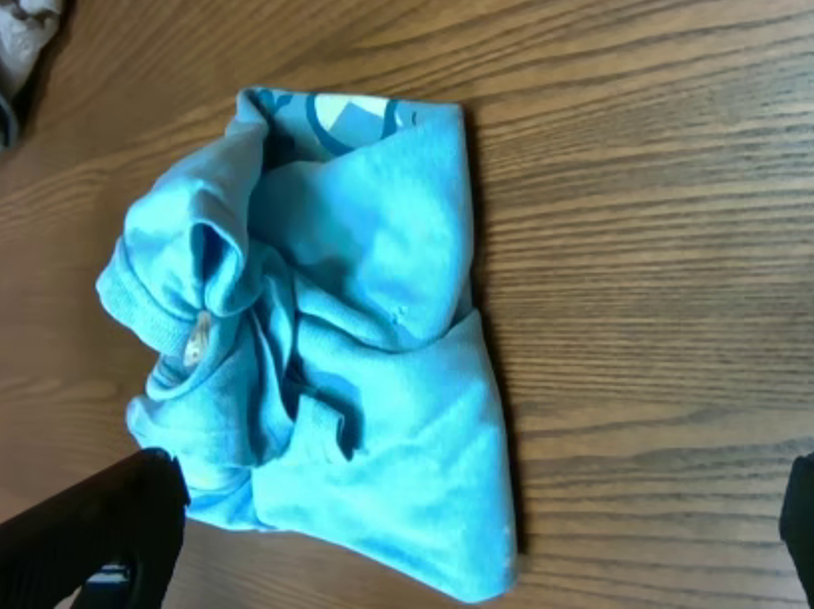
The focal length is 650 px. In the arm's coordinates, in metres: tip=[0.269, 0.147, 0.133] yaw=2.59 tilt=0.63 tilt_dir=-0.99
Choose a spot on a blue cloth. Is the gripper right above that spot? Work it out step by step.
Blue cloth: pixel (283, 277)
Going straight down, the gripper lands at: (725, 293)
Gap right in the image ≈ -0.174 m
Gap up in the image ≈ -0.009 m (measured in the arm's xy plane; from this camera angle, the point appears above the landing spot)
Image right, in the arm's axes = (cos(yaw), sin(yaw)) = (cos(2.59), sin(2.59)) = (-0.852, 0.524)
Image up, in the arm's axes = (-sin(yaw), cos(yaw)) = (-0.524, -0.852)
Move = gap right × image right + gap up × image up = -0.174 × (-0.852, 0.524) + (-0.009) × (-0.524, -0.852) = (0.153, -0.084) m
Goal = tip + move = (0.269, 0.147) + (0.153, -0.084) = (0.422, 0.063) m
Length of the move = √(0.153² + (-0.084)²) = 0.175 m
Lined up (within 0.02 m)? 0.175 ≥ 0.02, so no
